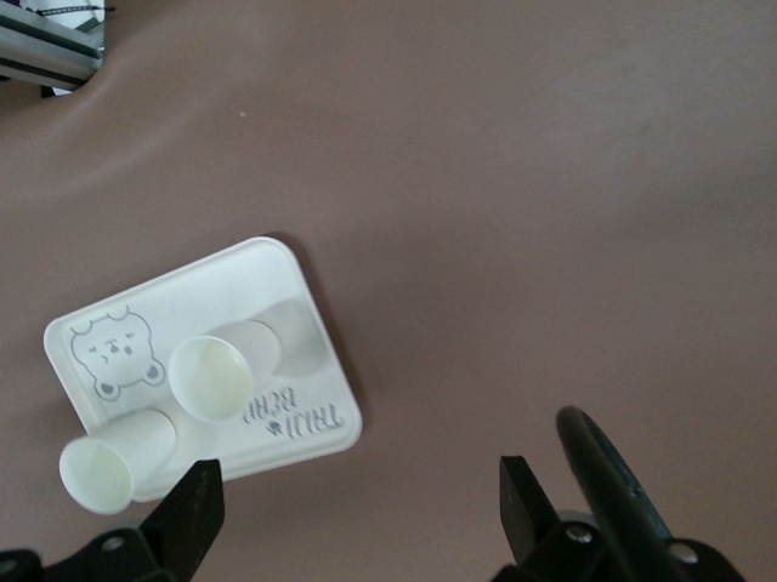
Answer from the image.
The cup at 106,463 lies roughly 37.2 centimeters from the fingertips.
